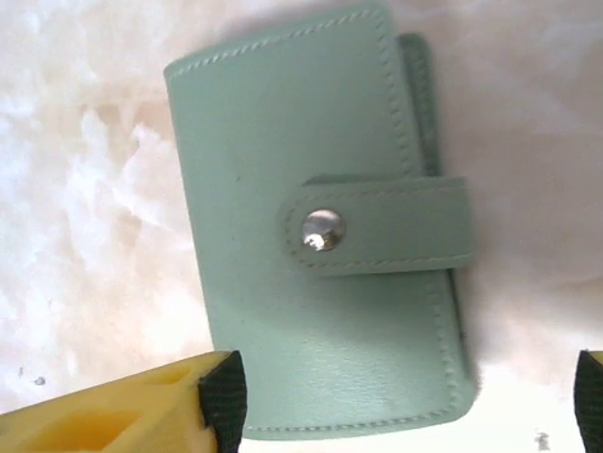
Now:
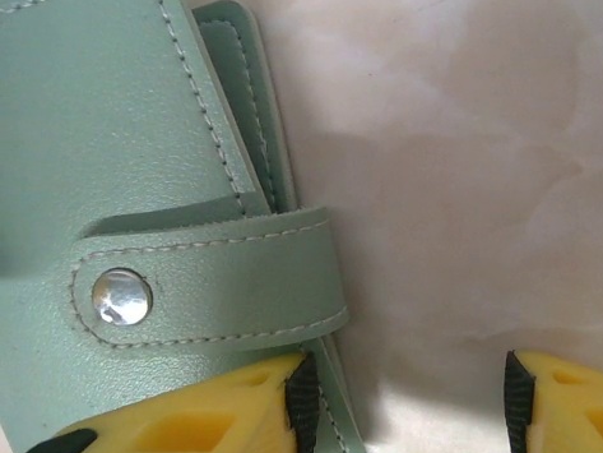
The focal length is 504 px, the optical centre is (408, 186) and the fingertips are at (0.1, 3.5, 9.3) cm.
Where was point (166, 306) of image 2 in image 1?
[349, 238]
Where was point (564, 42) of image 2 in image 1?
out of view
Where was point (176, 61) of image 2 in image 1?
[382, 75]
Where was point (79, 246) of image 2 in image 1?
[298, 192]
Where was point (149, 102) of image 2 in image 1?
[361, 99]
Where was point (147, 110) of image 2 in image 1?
[358, 104]
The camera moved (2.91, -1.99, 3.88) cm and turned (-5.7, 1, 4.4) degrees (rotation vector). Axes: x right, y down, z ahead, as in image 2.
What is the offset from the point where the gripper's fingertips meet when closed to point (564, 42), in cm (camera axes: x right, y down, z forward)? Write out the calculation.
In image 1: out of view, so can't triangulate
Depth ≈ 8.1 cm
Right of the camera = (x - centre x) × depth / focal length = (564 - 408) × 8.1 / 504 = 2.5 cm
Down from the camera = (y - centre y) × depth / focal length = (42 - 186) × 8.1 / 504 = -2.3 cm
From the fingertips = (right, down, depth) - fingertips = (2.5, -2.3, 8.1) - (0.1, 3.5, 9.3) = (2.4, -5.8, -1.2) cm
Between the fingers? no
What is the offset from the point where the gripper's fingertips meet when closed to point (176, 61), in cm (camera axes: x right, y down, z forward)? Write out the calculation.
In image 1: (382, 75)
Lens distortion: small
Corrected for the turn = (382, 75) rotated by (5.7, -1, -4.4) degrees = (362, 24)
Parallax in x = 362 - 176 = 186 px
Pixels from centre = 362 - 408 = -46 px
Depth = (focal length × move right - pixels from centre × move ahead) / parallax = (504 × 2.91 - (-46) × 3.88) / 186 = (1466.64 - (-178.48)) / 186 = 1645.12 / 186 = 8.8 cm
Right of the camera = (x - centre x) × depth / focal length = (176 - 408) × 8.8 / 504 = -4.1 cm
Down from the camera = (y - centre y) × depth / focal length = (61 - 186) × 8.8 / 504 = -2.2 cm
From the fingertips = (right, down, depth) - fingertips = (-4.1, -2.2, 8.8) - (0.1, 3.5, 9.3) = (-4.2, -5.7, -0.5) cm
Between the fingers? no
